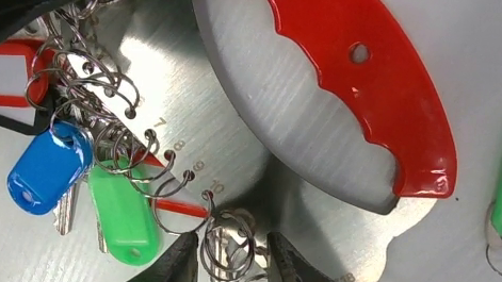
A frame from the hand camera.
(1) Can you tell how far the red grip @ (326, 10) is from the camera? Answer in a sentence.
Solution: The red grip @ (326, 10) appears at a camera distance of 12.6 cm.
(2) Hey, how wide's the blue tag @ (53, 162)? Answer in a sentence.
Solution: For the blue tag @ (53, 162), the width is 2.1 cm.
